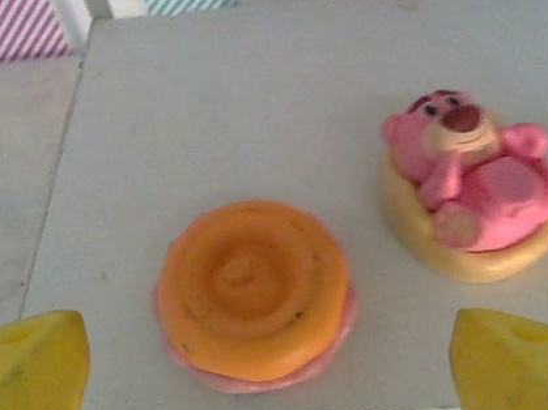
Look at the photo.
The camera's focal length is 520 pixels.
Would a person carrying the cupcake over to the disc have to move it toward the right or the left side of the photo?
left
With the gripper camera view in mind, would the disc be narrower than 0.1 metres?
Yes
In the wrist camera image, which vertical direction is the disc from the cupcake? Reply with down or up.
down
